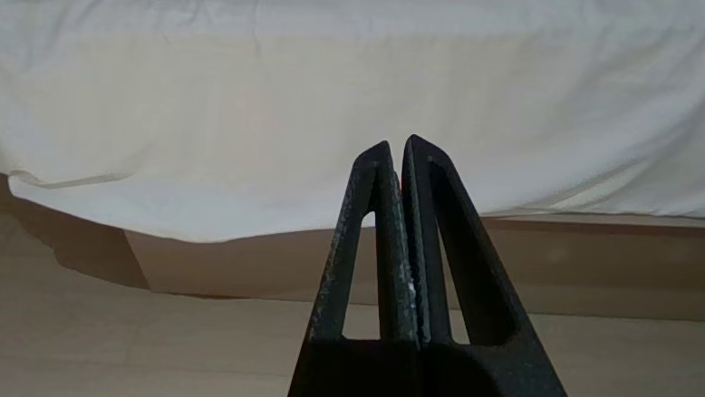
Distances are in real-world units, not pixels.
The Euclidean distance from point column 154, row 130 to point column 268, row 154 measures 123 mm.
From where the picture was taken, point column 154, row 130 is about 621 mm away.
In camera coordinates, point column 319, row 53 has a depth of 550 mm.
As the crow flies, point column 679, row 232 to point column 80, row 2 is 758 mm.
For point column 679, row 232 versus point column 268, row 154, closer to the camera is point column 268, row 154.
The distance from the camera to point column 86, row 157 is 647 mm.
